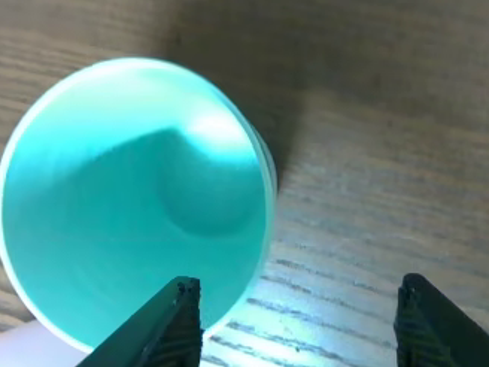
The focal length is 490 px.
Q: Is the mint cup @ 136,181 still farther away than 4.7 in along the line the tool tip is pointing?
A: no
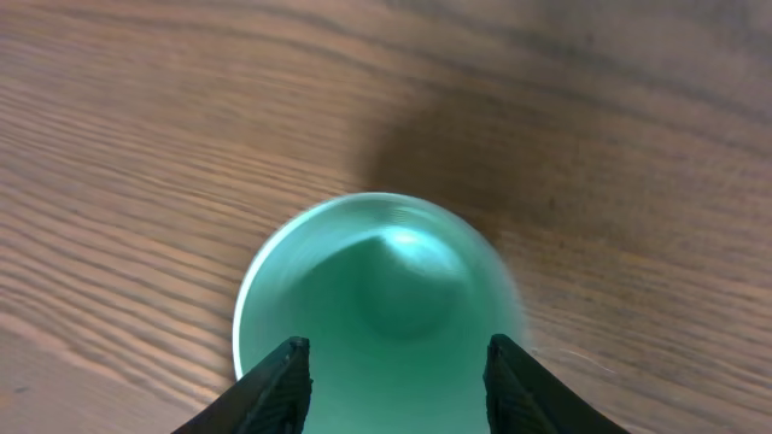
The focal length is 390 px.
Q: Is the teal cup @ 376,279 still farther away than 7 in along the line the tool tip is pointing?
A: no
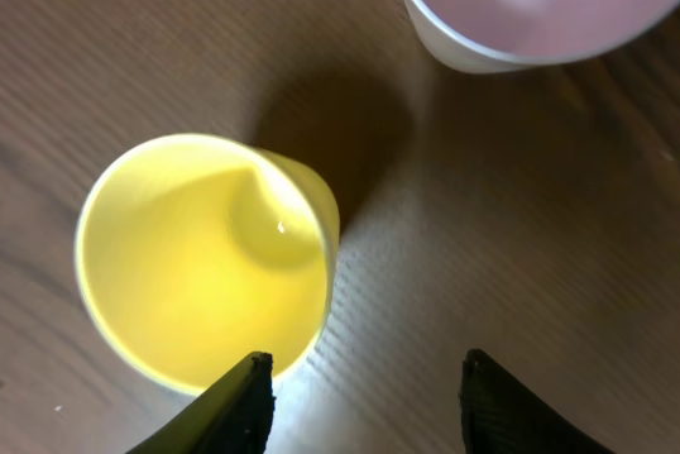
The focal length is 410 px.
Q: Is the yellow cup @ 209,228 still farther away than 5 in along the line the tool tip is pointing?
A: no
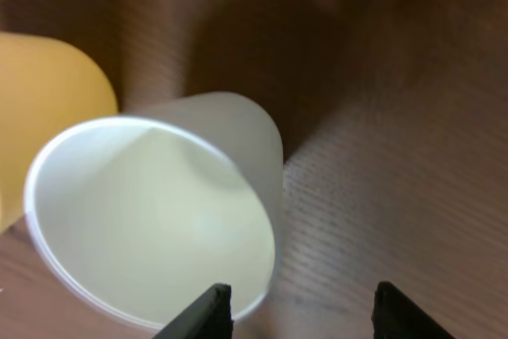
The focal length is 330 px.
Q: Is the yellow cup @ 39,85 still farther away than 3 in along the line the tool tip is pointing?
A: no
